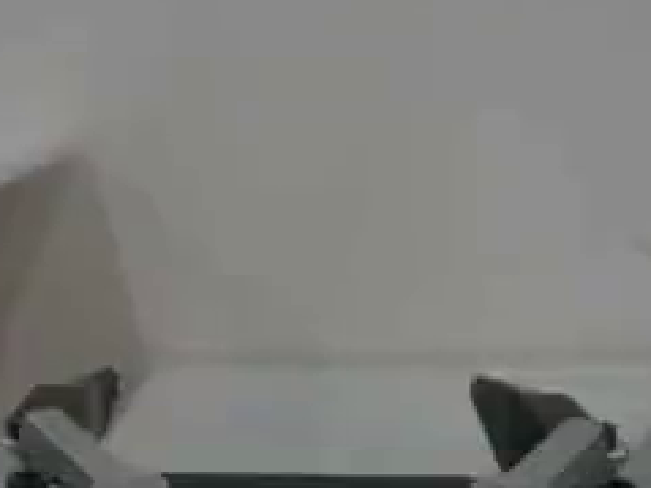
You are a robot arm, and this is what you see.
Please identify which of the spot at (510, 69) and the spot at (93, 355) is nearest the camera. Reply in plain English.
The spot at (510, 69) is nearer the lens.
Under 1800 millimetres from the camera, the spot at (246, 104)? (yes/no)
yes
What distance separates the spot at (546, 273) from the spot at (246, 104) (mm)? Reply in plain English.
Approximately 277 millimetres.
I want to know how far the spot at (143, 162) is from the camera. (Unit: mm) Reply in plain English.
Maybe 771 millimetres.
How far away from the viewer does the spot at (546, 273) sit (mm)? Reply in plain English.
Looks like 731 millimetres.
Judge whether the spot at (145, 69) lies more than 400 millimetres away from the camera. (yes/no)
yes
From the camera, how far is the spot at (268, 374) (mm)? Reply in plain English.
Depth: 757 millimetres.
